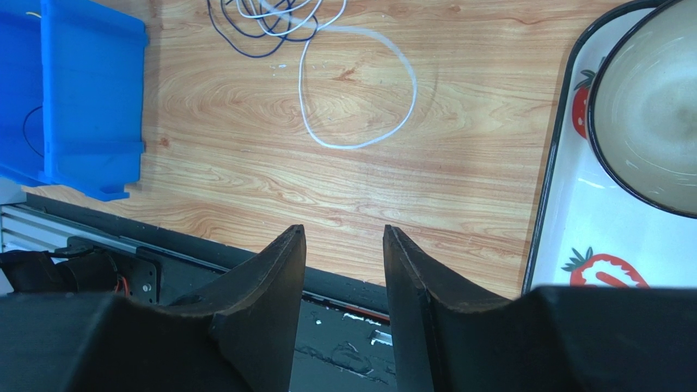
**How far away along the pointing direction is the strawberry tray near (564, 245) from the gripper fingertips in centimeters?**
6.6cm.

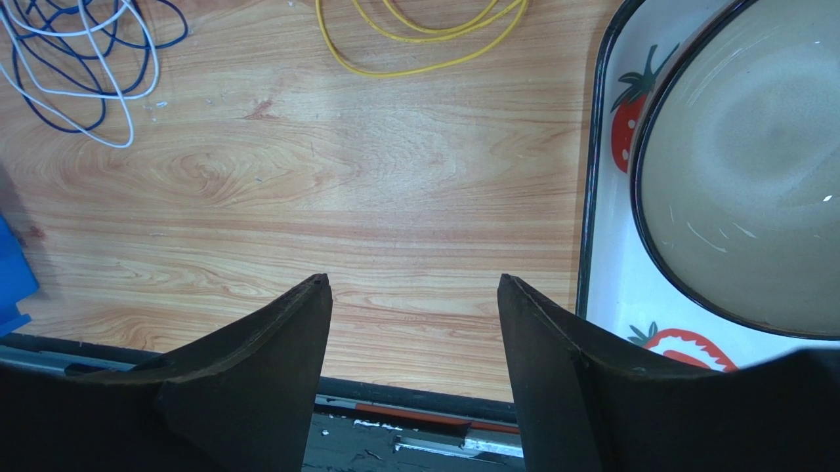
**How far away along the pointing direction is the strawberry tray near (609, 246) from the gripper fingertips in centimeters?**
5.4cm.

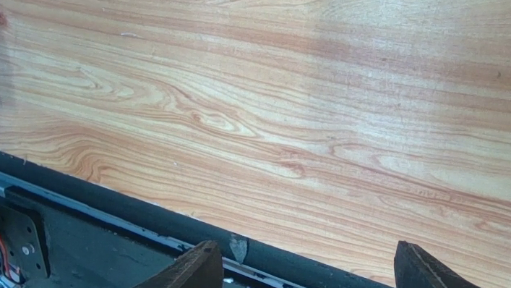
**How far away along the pointing direction is the black rail near (123, 224) from the gripper fingertips in centimeters?**
14.7cm.

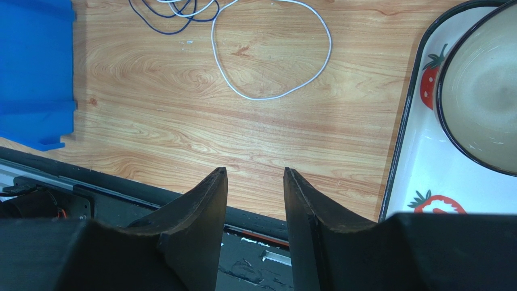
**How far away along the pointing direction is the bowl near (486, 91) from the gripper fingertips in centimeters?**
10.1cm.

